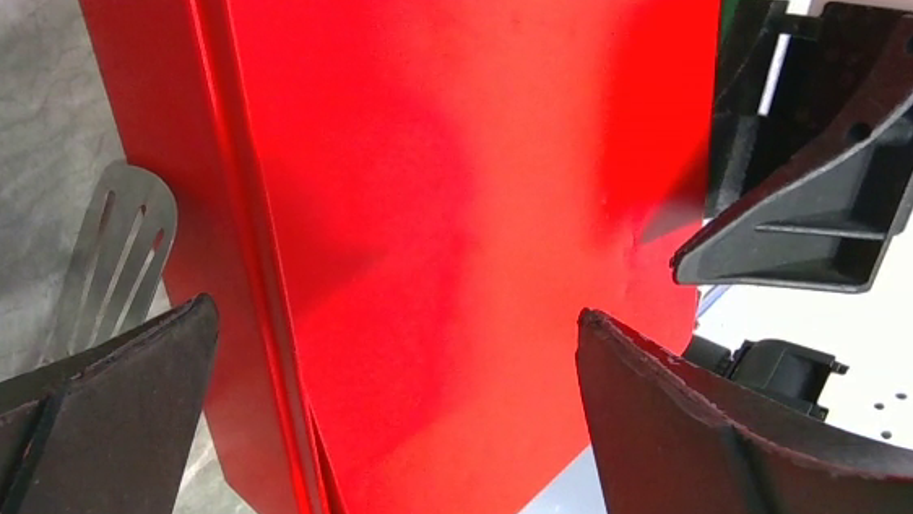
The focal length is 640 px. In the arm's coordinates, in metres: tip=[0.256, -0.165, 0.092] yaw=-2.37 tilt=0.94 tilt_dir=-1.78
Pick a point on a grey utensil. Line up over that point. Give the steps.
Grey utensil: at (127, 230)
Where the gripper would land: (347, 296)
Offset right in the image ~ -0.028 m
Offset up in the image ~ 0.011 m
Image right, in the arm's axes = (cos(yaw), sin(yaw)) = (cos(-2.37), sin(-2.37)) = (-0.717, -0.697)
Image up, in the arm's axes = (-sin(yaw), cos(yaw)) = (0.697, -0.717)
Move = offset right * image right + offset up * image up = -0.028 * (-0.717, -0.697) + 0.011 * (0.697, -0.717) = (0.028, 0.012) m
New position = tip + move = (0.256, -0.165) + (0.028, 0.012) = (0.284, -0.153) m
Length of the move = sqrt(0.028**2 + 0.012**2) = 0.030 m
Lined up to begin with (within 0.02 m)? 0.030 >= 0.02, so no
